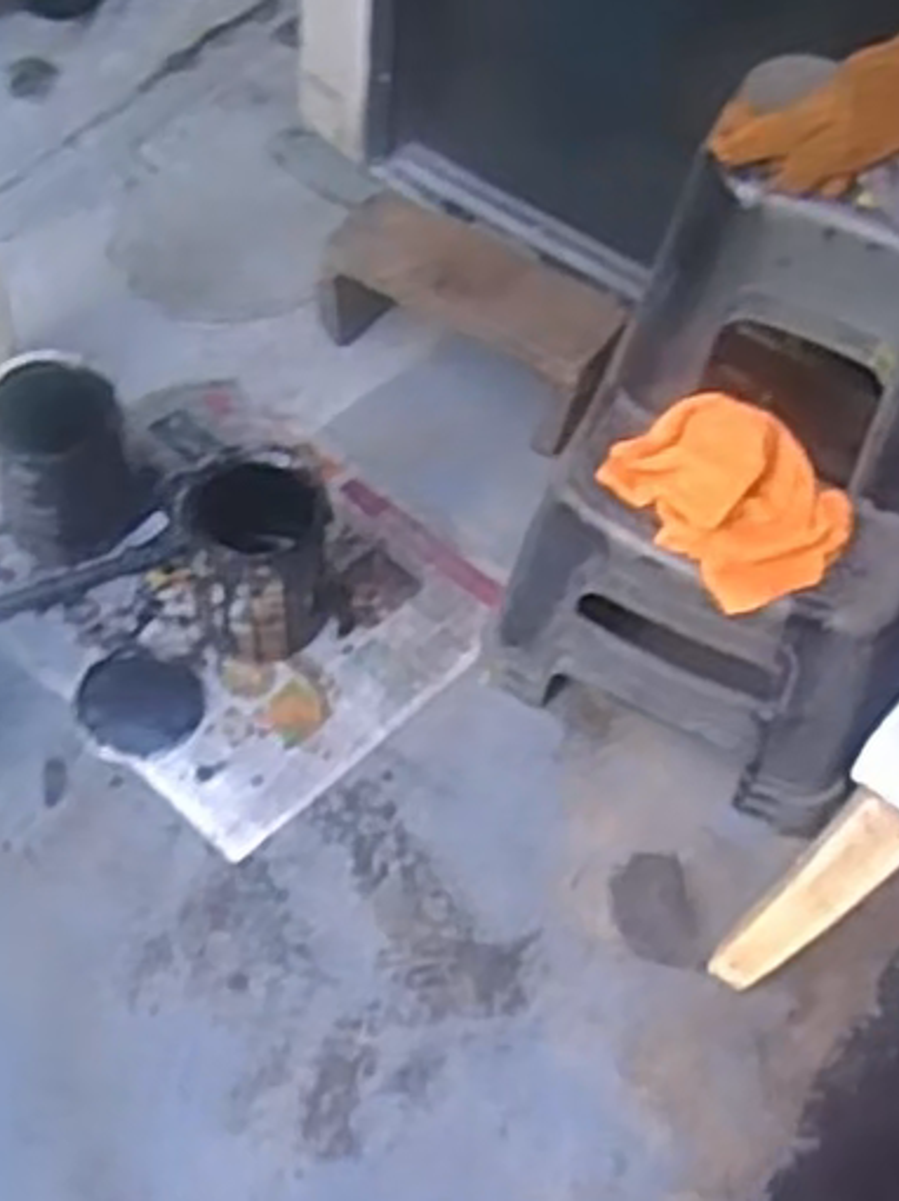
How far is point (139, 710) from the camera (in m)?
1.80
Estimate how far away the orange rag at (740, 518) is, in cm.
155.7
